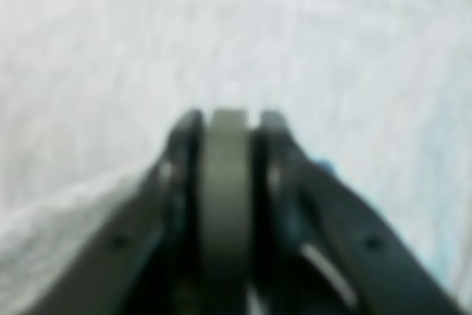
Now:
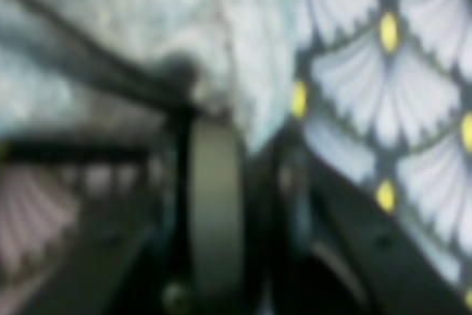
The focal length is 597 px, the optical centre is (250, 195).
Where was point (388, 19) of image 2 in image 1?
out of view
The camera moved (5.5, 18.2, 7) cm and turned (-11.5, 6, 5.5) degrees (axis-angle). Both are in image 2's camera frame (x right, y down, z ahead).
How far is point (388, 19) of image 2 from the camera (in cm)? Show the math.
Same point in image 1: out of view, so can't triangulate
Depth ≈ 13.1 cm
